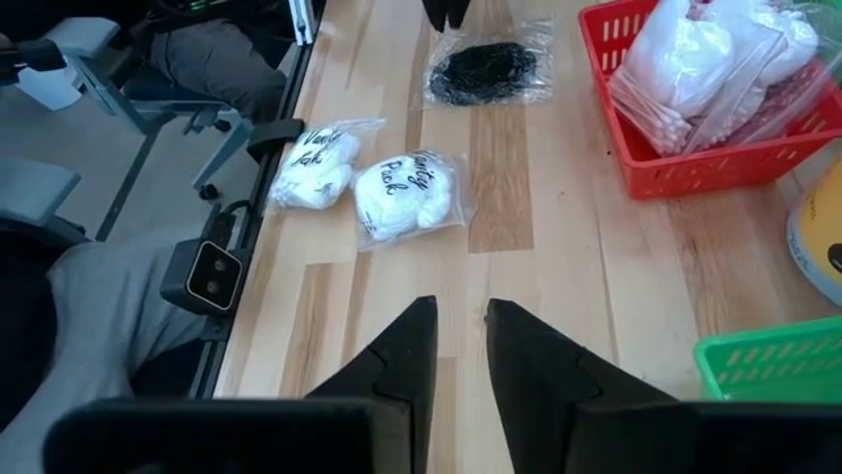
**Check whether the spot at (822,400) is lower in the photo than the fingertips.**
Yes.

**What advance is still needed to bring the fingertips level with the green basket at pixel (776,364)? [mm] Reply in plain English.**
71mm ahead.

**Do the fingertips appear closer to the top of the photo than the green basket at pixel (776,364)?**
Yes.

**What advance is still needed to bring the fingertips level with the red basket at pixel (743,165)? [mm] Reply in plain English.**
150mm ahead.

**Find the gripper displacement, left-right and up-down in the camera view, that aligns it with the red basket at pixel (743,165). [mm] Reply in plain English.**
Correction is 177mm to the right and 9mm up.

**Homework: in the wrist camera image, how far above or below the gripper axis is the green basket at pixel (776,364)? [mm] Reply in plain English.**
Should be 70mm down.

